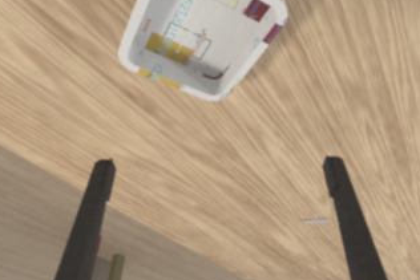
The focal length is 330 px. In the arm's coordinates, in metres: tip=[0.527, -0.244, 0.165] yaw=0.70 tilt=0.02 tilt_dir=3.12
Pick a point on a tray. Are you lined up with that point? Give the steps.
Tray: at (201, 18)
Spot straight below the gripper: (220, 10)
Error right in the picture: about -0.014 m
Error up in the picture: about -0.005 m
Picture right, in the arm's axes = (cos(yaw), sin(yaw)) = (cos(0.70), sin(0.70)) = (0.765, 0.644)
Picture up, in the arm's axes = (-sin(yaw), cos(yaw)) = (-0.644, 0.765)
Move = error right * picture right + error up * picture up = -0.014 * (0.765, 0.644) + (-0.005) * (-0.644, 0.765) = (-0.007, -0.013) m
Goal = tip + move = (0.527, -0.244) + (-0.007, -0.013) = (0.520, -0.257) m
Length of the move = sqrt((-0.007)^2 + (-0.013)^2) = 0.015 m
Lined up (within 0.02 m)? 0.015 < 0.02, so yes
